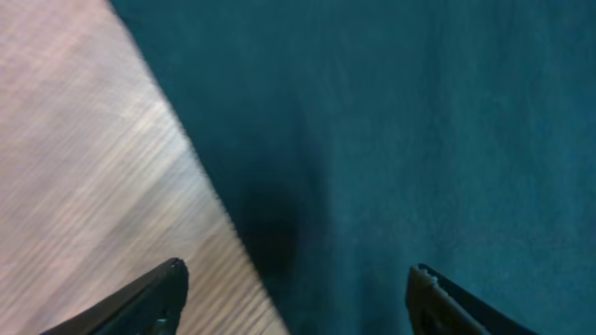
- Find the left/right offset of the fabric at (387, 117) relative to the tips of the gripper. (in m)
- 0.049 m to the right
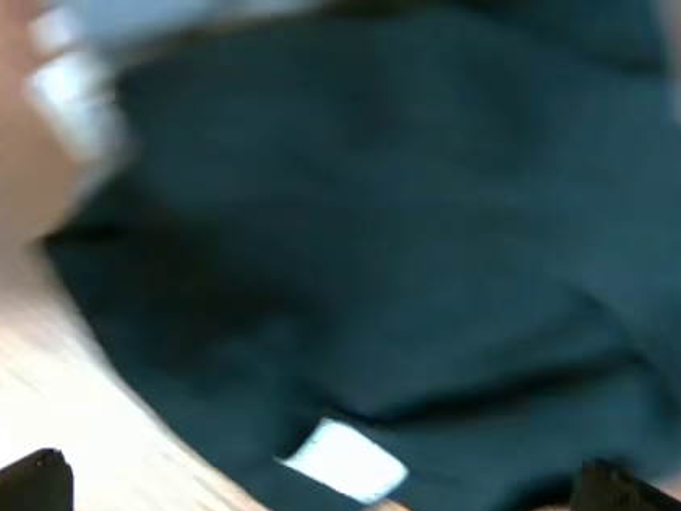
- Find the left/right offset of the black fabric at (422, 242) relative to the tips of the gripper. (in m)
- 0.027 m to the right
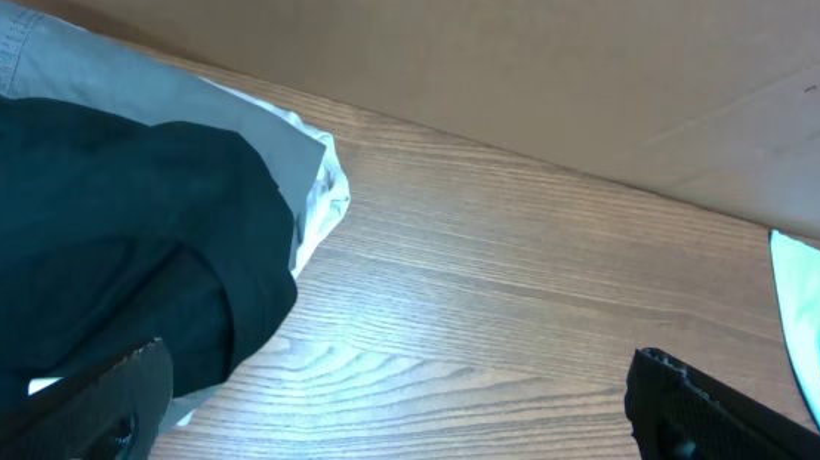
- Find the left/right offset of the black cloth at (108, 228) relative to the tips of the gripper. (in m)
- 0.175 m to the left
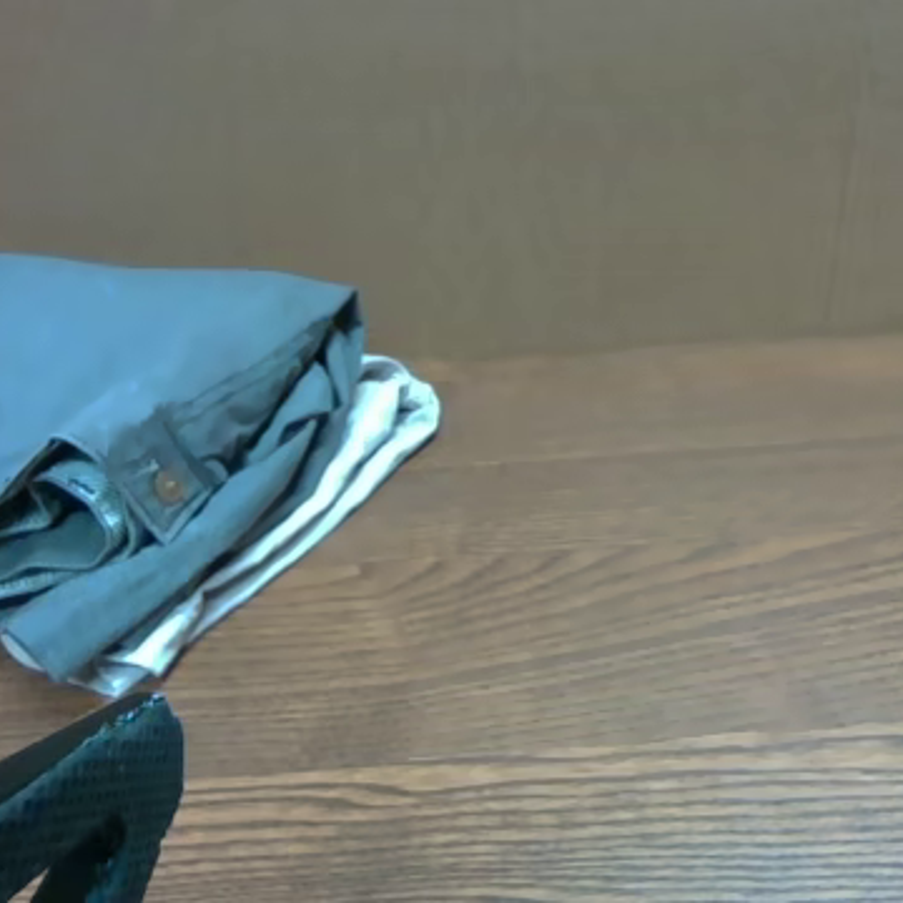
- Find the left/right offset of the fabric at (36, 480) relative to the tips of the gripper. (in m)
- 0.207 m to the left
